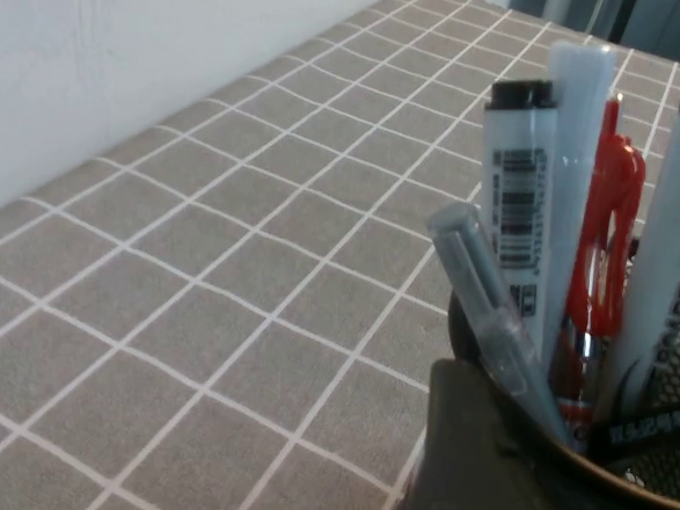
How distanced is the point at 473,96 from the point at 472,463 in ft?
1.452

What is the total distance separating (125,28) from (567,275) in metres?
0.281

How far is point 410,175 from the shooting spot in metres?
0.398

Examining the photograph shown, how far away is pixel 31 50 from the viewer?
30.8 centimetres

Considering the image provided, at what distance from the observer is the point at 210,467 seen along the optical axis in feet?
0.757

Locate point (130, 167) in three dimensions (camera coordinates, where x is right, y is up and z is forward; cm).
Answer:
(-10.8, 4.5, 36.1)

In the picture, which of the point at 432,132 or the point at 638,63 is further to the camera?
the point at 638,63

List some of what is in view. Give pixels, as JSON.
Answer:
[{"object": "clear plastic pen", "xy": [487, 296]}, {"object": "glossy red pen", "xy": [606, 226]}, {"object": "barcode", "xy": [519, 186]}]

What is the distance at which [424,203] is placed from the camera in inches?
14.83

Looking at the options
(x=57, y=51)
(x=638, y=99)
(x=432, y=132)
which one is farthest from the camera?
(x=638, y=99)

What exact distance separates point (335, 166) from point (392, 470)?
7.80 inches

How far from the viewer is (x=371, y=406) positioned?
261mm

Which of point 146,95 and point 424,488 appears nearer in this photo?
point 424,488

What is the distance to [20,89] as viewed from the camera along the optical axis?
310mm

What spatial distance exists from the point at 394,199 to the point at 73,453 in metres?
0.210

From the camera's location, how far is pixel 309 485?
23.1cm

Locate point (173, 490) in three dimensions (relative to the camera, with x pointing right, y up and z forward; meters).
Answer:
(-0.053, -0.075, 0.222)

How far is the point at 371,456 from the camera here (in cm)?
24.3
